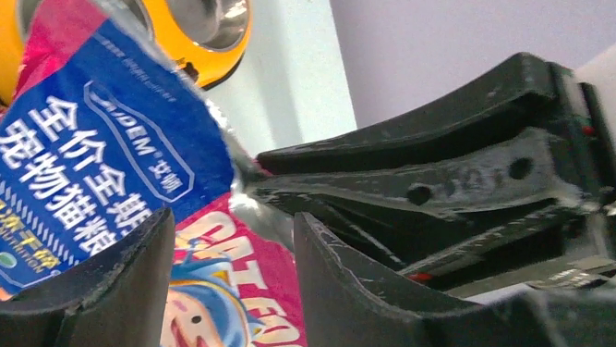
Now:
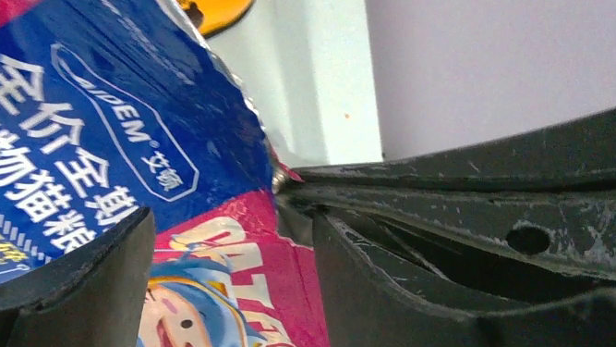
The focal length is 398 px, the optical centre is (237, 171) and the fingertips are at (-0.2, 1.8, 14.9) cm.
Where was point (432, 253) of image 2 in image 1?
[373, 230]
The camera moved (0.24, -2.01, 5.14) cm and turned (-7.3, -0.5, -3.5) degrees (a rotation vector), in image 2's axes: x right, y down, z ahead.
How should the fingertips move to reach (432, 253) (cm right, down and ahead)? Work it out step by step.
Match in image 1: (373, 230)
Lens distortion: small
Corrected for the turn = (373, 230) rotated by (7.3, 0.5, 3.5) degrees = (373, 187)
Parallax in y = 187 − 253 = -66 px
Pixels from centre = 187 − 171 = 16 px
Depth = (focal length × move down − pixels from centre × move ahead) / parallax = (398 × (-2.01) − 16 × 5.14) / (-66) = (-799.98 − 82.24) / (-66) = -882.22 / (-66) = 13.4 cm
Right of the camera = (x − centre x) × depth / focal length = (432 − 237) × 13.4 / 398 = 6.6 cm
Down from the camera = (y − centre y) × depth / focal length = (253 − 171) × 13.4 / 398 = 2.8 cm
From the fingertips = (right, down, depth) − fingertips = (6.6, 2.8, 13.4) − (-0.2, 1.8, 14.9) = (6.8, 1.0, -1.5) cm
Between the fingers? no
